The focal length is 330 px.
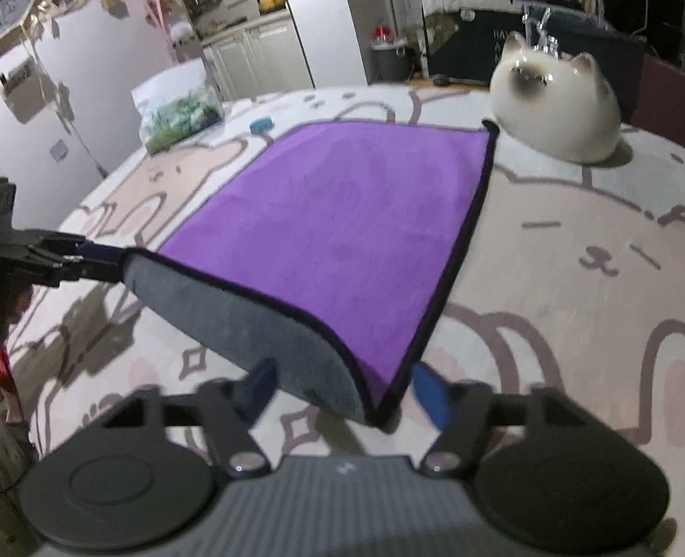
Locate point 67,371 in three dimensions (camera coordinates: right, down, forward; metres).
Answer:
(-0.296, 0.096, 0.251)

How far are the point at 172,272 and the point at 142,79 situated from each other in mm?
1062

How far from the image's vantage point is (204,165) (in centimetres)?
45.3

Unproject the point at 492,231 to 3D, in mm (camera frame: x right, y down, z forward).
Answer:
(119, -38, 241)

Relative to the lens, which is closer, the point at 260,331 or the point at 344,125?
the point at 260,331

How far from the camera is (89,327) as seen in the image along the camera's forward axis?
11.22 inches

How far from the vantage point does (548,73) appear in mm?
240

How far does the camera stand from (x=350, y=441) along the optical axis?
0.551 feet

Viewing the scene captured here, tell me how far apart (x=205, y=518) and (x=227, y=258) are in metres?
0.267

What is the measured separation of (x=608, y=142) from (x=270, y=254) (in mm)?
366

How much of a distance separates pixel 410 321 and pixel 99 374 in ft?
0.923

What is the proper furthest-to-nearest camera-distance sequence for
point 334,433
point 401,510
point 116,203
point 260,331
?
point 116,203 → point 260,331 → point 334,433 → point 401,510

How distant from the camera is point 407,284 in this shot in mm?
224

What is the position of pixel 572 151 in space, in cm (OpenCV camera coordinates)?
(24.1, -13.6, 26.6)

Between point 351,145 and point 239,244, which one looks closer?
point 239,244

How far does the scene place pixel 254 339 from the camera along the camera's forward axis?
0.648 ft

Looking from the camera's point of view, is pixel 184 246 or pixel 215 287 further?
pixel 184 246

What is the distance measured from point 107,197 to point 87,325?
0.361 m

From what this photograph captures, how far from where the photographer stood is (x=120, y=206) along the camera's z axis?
1.521ft

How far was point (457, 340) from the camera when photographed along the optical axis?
0.629ft

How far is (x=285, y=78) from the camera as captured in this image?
2189mm

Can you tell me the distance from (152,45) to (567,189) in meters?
1.270

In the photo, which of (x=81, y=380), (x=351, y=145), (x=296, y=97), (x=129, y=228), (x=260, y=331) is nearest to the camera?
(x=260, y=331)
